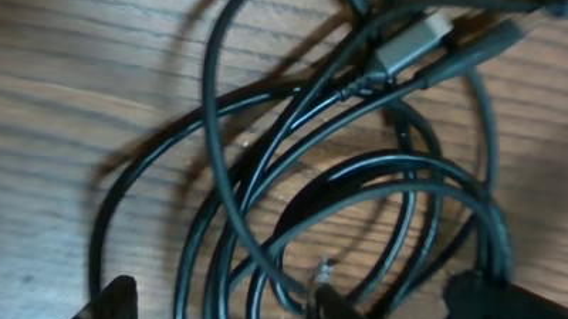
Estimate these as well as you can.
does the spot at pixel (101, 71) sit further than 73 mm away from the lens
Answer yes or no.

yes

does the spot at pixel (345, 159) sit further than 100 mm away from the lens
Answer yes or no.

yes

does the spot at pixel (208, 311) sit further than 96 mm away from the lens
Answer yes or no.

yes

does the spot at pixel (476, 126) sit further than 80 mm away from the lens
Answer yes or no.

yes

does the spot at pixel (6, 34) sit further than 70 mm away from the lens
Answer yes or no.

yes

does the spot at pixel (386, 166) sit further than 120 mm away from the lens
Answer yes or no.

yes

